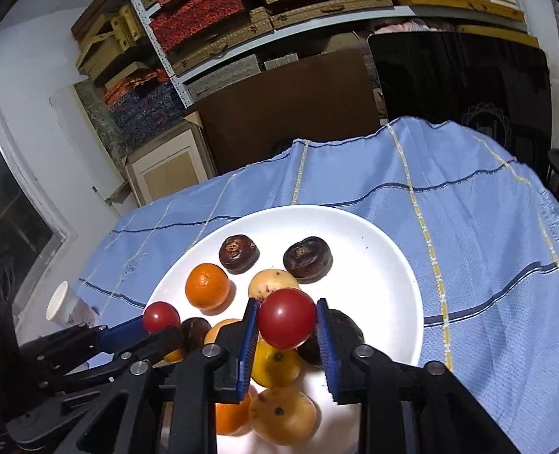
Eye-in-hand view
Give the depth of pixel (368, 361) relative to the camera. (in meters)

0.065 meters

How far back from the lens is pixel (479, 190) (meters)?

0.207 meters

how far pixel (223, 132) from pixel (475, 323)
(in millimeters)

1216 millimeters

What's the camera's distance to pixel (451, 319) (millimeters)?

140 millimeters

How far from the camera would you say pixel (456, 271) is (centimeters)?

16.5 centimeters

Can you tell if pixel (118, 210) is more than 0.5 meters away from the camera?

yes

